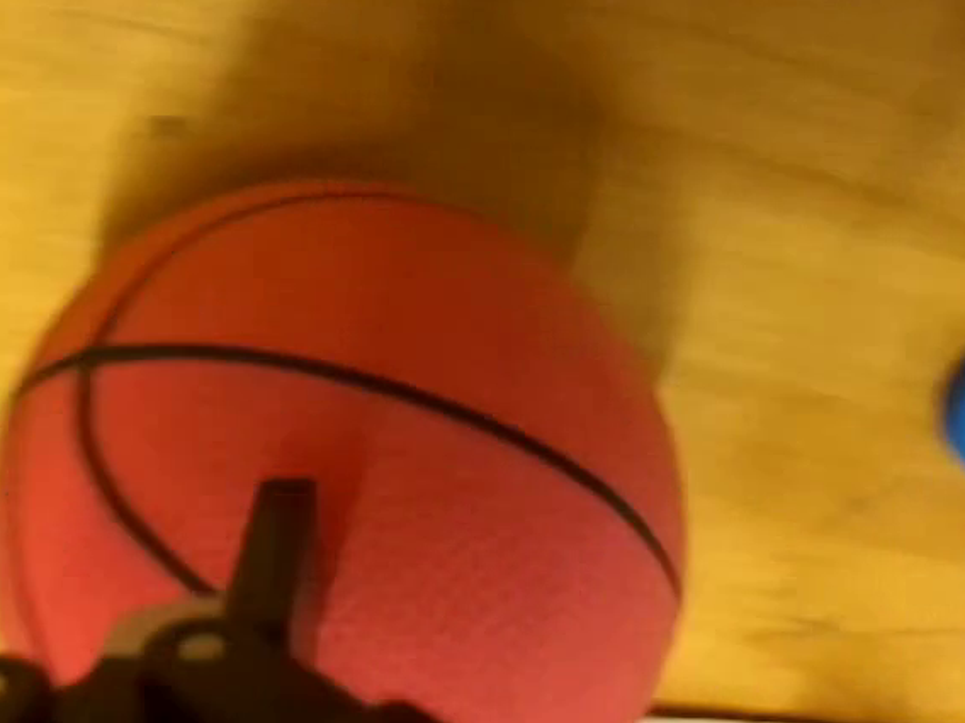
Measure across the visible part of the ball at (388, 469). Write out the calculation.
Actual size ≈ 10.6 cm
Opposite edges: (19, 388), (682, 535)
Size in the image = √((682 - 19)² + (535 - 388)²) = 679 px
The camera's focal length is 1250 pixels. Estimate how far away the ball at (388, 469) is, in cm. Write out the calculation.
Distance from the camera = focal length × actual size / size in the image = 1250 × 10.6 / 679 = 19.5 cm
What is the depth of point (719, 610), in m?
0.313
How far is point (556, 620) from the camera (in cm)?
17.8
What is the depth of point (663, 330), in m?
0.267
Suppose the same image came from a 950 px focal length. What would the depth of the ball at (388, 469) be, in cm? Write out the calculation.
Distance from the camera = focal length × actual size / size in the image = 950 × 10.6 / 679 = 14.8 cm
